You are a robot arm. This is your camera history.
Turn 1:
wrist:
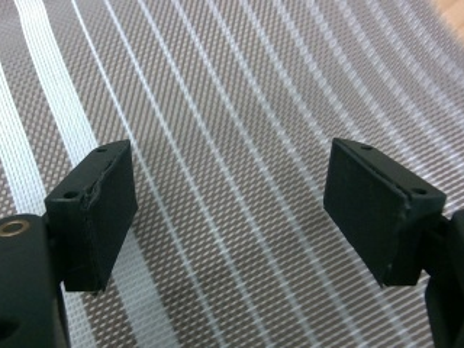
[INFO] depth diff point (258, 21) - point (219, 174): 0.9in.
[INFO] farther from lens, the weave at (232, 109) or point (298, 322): The weave at (232, 109).
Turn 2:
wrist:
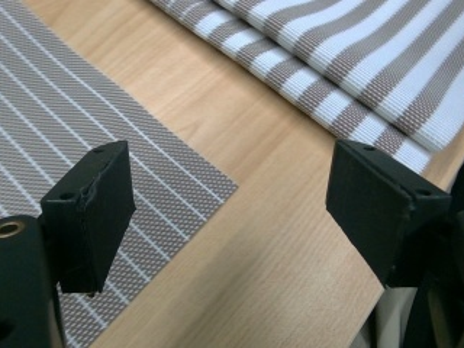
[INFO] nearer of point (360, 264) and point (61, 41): Point (360, 264).
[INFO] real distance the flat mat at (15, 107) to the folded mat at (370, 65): 8.1in.
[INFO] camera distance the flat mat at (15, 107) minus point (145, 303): 1.4in.
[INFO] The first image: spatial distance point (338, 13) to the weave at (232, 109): 3.0in.
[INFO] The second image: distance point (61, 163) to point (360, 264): 6.5in.
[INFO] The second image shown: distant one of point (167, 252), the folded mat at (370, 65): The folded mat at (370, 65).
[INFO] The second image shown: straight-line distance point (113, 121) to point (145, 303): 4.1in.
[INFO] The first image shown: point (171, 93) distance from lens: 5.6in.
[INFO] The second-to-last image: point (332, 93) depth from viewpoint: 5.8in.
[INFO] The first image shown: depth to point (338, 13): 6.4in.
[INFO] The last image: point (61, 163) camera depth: 6.6in.
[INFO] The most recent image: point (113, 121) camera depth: 7.1in.
